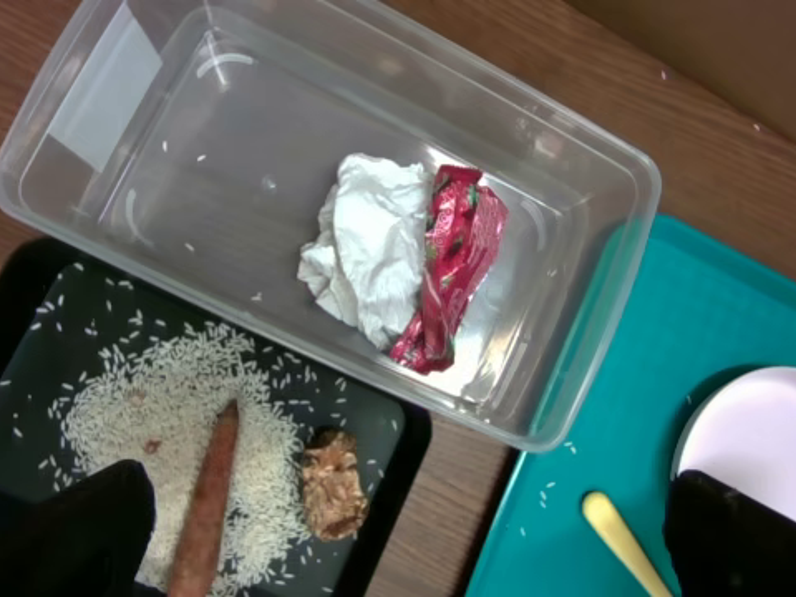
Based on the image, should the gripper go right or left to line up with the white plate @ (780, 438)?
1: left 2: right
2
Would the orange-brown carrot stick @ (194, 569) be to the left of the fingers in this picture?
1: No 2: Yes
2
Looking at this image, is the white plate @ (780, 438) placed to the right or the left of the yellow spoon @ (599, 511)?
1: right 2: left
1
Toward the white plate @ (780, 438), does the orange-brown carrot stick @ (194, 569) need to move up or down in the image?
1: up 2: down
1
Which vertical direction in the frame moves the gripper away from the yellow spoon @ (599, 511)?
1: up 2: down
1
